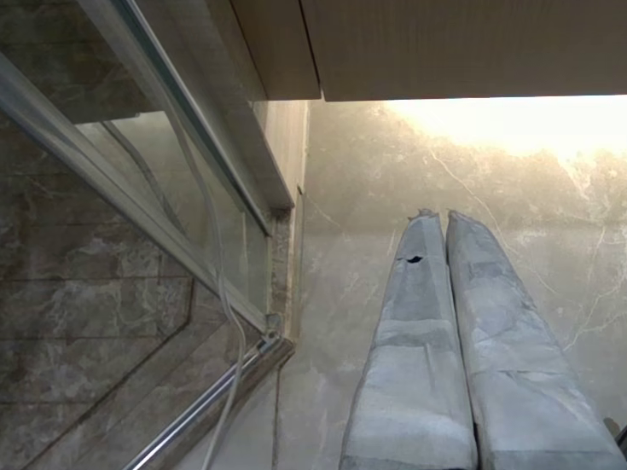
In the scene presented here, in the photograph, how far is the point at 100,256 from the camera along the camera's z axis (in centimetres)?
73.3

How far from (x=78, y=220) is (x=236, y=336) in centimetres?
27.8

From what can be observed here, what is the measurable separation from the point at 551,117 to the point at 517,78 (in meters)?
0.269

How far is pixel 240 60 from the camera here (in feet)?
1.642

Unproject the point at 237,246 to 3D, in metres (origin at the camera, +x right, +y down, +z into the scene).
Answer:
(-0.074, 0.012, 0.571)

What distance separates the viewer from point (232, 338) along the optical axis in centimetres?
64.5

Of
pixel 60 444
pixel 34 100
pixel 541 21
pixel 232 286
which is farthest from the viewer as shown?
pixel 60 444

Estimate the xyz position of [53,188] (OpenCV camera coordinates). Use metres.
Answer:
(-0.334, -0.059, 0.780)

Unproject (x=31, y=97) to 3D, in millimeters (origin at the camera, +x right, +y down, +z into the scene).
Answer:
(-130, -64, 283)

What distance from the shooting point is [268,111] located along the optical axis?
58.6 cm

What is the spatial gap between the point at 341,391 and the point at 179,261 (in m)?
0.305

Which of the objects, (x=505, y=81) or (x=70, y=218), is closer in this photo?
(x=505, y=81)

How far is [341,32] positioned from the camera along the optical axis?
49.8 centimetres

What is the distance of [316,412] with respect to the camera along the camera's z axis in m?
0.637

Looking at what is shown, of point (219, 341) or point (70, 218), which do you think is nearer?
point (219, 341)

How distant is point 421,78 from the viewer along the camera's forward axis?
0.545 metres

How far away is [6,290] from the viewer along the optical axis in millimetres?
723

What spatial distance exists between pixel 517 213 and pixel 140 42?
20.32 inches

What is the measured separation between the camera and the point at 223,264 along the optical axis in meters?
0.519

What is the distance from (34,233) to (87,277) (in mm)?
98

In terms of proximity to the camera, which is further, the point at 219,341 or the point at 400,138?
the point at 400,138

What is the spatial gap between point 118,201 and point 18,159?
1.773ft

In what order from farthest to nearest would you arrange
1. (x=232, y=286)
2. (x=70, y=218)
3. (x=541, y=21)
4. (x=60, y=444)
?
(x=70, y=218)
(x=60, y=444)
(x=232, y=286)
(x=541, y=21)
